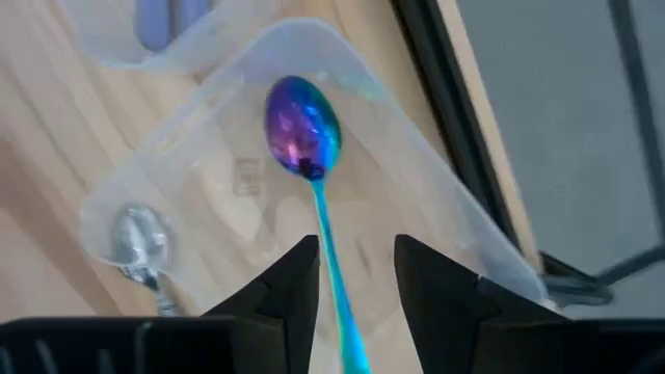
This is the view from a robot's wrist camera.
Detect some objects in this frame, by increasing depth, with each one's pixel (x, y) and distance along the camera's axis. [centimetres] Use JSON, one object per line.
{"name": "iridescent spoon", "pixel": [303, 133], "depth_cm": 18.6}
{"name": "purple utensil handle", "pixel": [153, 23], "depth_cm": 19.0}
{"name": "clear plastic container", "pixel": [106, 30], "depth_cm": 19.8}
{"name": "silver metal spoon", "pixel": [140, 237], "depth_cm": 22.0}
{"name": "clear plastic container", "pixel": [231, 211], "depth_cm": 22.5}

